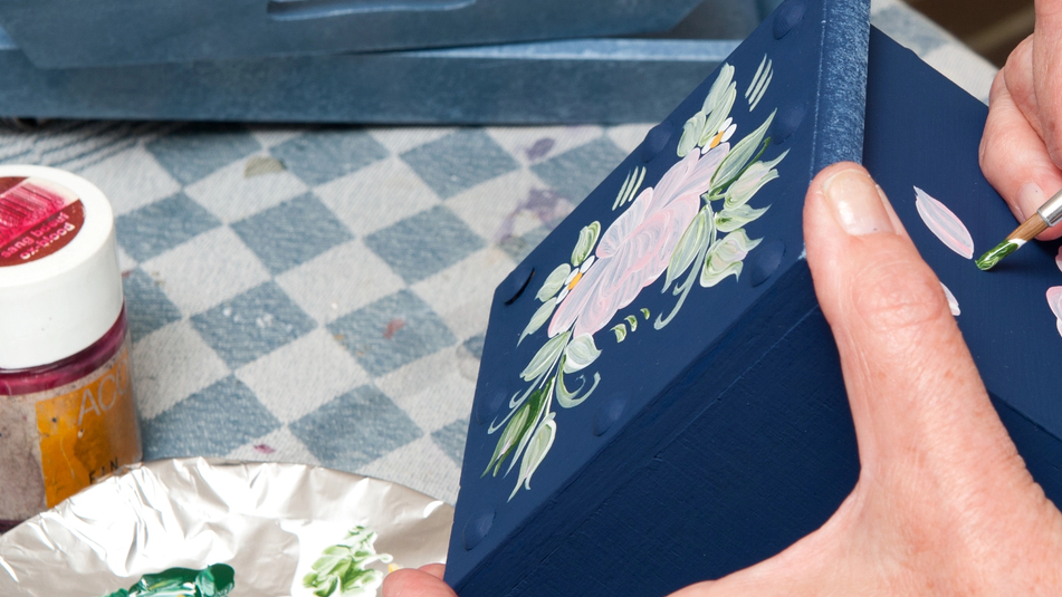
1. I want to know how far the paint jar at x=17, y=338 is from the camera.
Looks like 0.575 m.
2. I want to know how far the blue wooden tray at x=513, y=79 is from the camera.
Looks like 0.751 m.
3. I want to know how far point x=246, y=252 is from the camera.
Looks like 0.716 m.
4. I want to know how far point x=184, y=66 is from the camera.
Looks like 0.721 m.
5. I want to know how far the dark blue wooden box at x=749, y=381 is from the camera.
Looks like 0.504 m.
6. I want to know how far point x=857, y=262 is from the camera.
Looks like 0.486 m.
